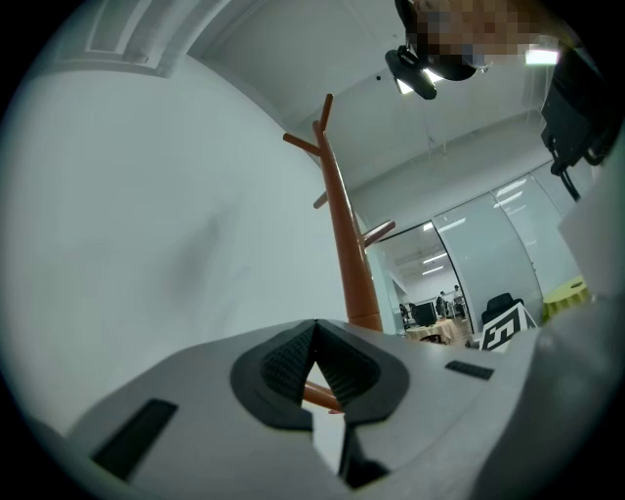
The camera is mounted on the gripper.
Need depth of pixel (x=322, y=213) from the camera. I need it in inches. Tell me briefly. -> Pixel (x=322, y=213) is at a depth of 35.9 inches.
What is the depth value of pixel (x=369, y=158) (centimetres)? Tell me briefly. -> Measured from the camera, pixel (x=369, y=158) is 200.5 centimetres away.
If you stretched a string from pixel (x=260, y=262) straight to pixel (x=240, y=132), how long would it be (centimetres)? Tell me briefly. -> The distance of pixel (x=260, y=262) from pixel (x=240, y=132) is about 60.9 centimetres.
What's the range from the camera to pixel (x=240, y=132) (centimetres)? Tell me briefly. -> Relative to the camera, pixel (x=240, y=132) sits at a depth of 52.9 centimetres.
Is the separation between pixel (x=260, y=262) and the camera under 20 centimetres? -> no
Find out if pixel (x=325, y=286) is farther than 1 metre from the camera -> no
